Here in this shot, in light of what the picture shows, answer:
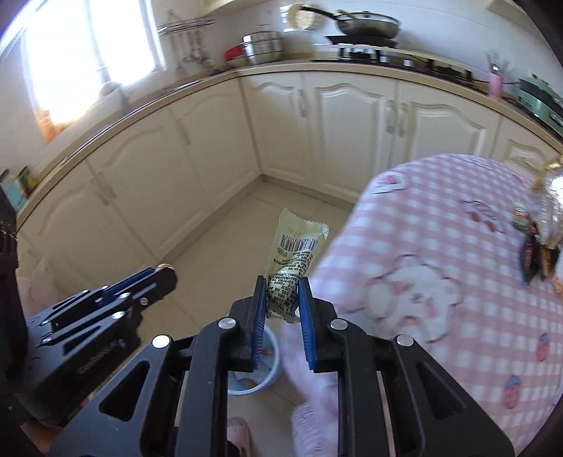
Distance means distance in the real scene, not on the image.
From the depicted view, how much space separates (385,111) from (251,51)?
0.985 m

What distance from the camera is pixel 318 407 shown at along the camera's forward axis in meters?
0.103

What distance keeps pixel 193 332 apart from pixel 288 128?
1074 mm

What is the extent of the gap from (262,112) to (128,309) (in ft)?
3.827

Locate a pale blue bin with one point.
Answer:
(258,368)

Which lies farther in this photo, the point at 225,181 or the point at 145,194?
the point at 225,181

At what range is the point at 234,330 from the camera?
0.238ft

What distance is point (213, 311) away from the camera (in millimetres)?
893

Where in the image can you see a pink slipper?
(237, 430)

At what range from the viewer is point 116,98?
839mm

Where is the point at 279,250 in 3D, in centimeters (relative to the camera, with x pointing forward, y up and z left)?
(14.9, -1.5, 0.1)

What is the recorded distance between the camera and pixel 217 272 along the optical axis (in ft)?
3.383

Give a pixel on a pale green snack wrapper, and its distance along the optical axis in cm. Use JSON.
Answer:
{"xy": [293, 253], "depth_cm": 14.7}

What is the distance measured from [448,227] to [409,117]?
66.9cm

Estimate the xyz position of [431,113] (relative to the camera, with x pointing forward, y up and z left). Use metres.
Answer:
(0.542, 0.405, -0.525)

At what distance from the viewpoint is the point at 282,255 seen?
147 millimetres

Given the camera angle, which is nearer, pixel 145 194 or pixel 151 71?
pixel 145 194

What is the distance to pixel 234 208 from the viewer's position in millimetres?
1340

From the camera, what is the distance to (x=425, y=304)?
0.129 metres

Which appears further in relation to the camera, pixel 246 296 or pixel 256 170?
pixel 256 170
